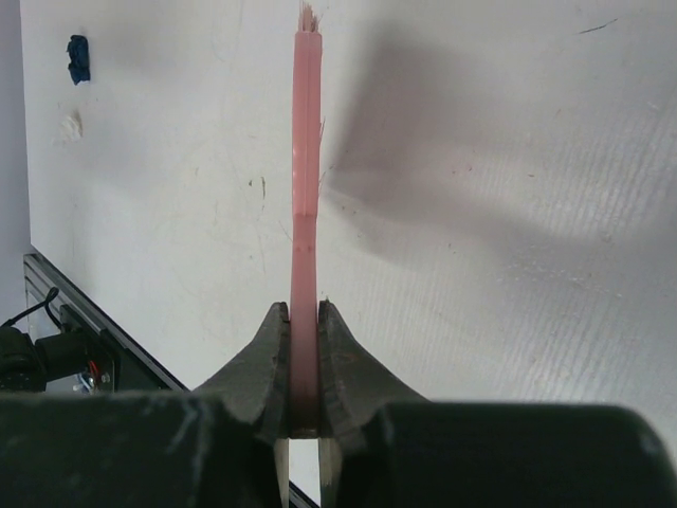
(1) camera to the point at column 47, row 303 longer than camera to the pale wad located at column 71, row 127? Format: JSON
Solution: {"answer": true}
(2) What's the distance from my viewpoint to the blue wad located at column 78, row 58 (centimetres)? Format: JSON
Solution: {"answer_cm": 53.0}
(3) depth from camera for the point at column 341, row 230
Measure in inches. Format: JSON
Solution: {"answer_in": 12.1}
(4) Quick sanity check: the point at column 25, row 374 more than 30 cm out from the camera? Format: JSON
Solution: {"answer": true}
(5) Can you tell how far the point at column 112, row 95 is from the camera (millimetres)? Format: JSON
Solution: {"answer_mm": 503}
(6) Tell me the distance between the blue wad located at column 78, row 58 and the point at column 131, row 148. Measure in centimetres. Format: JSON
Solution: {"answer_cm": 15.3}
